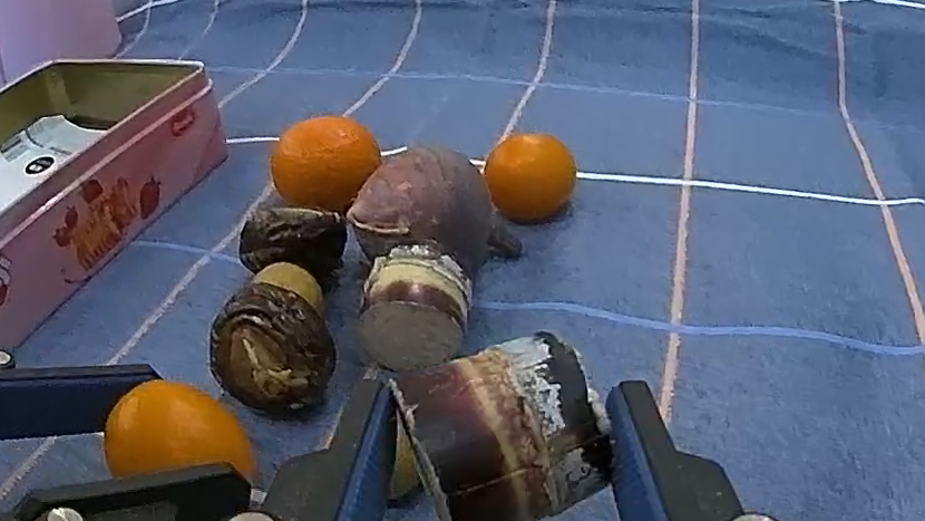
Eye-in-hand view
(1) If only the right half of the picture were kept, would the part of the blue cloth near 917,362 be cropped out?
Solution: no
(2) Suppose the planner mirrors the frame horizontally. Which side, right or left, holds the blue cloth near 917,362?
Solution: left
